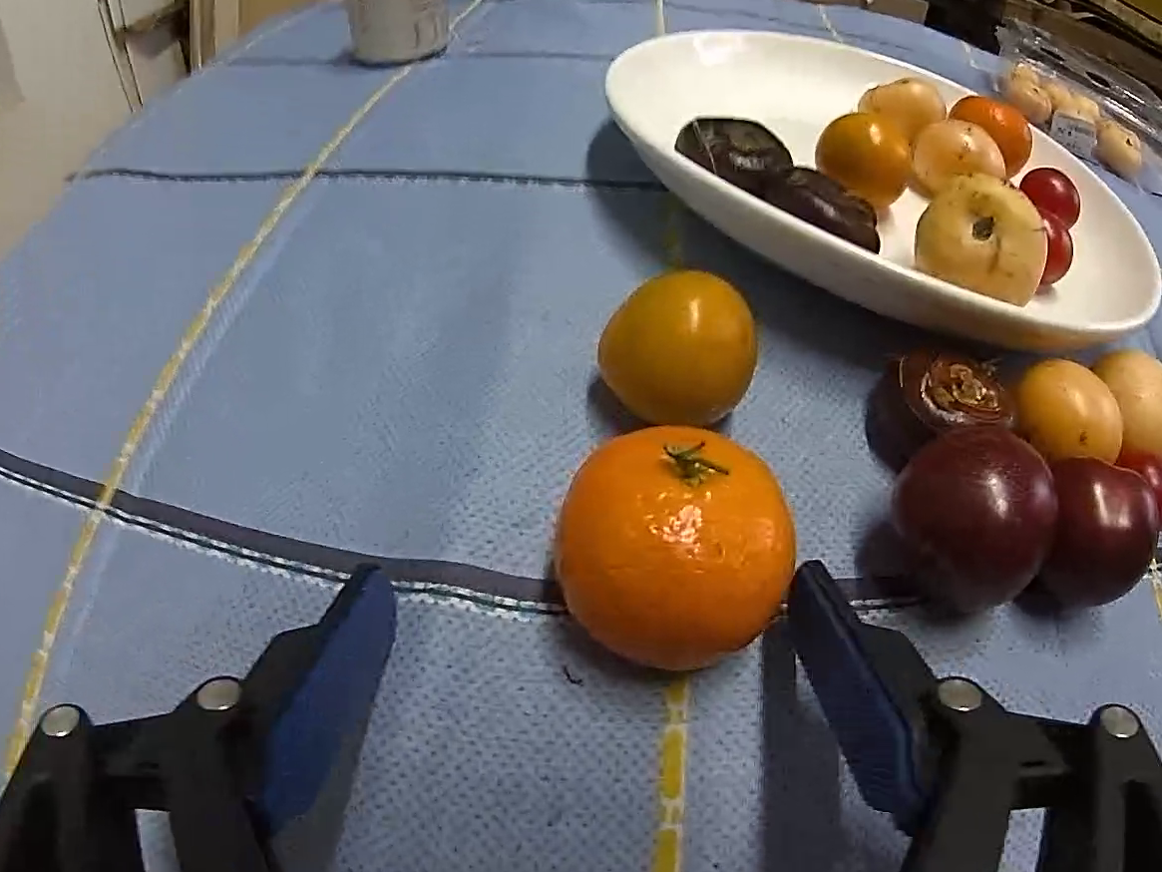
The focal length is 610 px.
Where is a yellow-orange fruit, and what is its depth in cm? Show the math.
Location: (677, 348)
Edge pixels: (598, 343), (758, 352)
Size in pixels = sqrt((758 - 598)^2 + (352 - 343)^2) = 160 px
Actual size ≈ 3.8 cm
Distance = focal length * actual size / size in pixels = 610 * 3.8 / 160 = 14.5 cm
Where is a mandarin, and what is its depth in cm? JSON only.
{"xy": [675, 548], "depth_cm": 9.8}
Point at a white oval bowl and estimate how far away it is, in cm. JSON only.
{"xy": [750, 69], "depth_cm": 28.3}
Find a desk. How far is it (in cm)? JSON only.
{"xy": [211, 348], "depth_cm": 16.8}
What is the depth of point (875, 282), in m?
0.148
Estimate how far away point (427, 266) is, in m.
0.194
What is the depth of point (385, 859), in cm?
8.7
